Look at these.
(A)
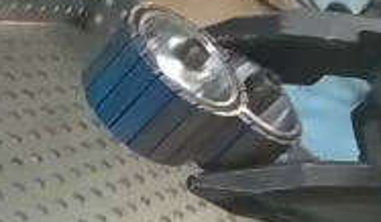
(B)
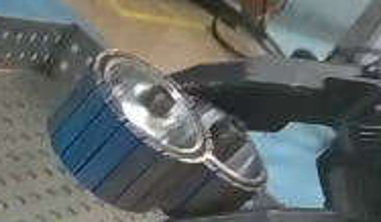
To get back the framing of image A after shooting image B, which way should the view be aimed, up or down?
down
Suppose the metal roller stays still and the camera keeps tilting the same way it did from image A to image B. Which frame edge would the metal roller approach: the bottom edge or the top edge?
the bottom edge
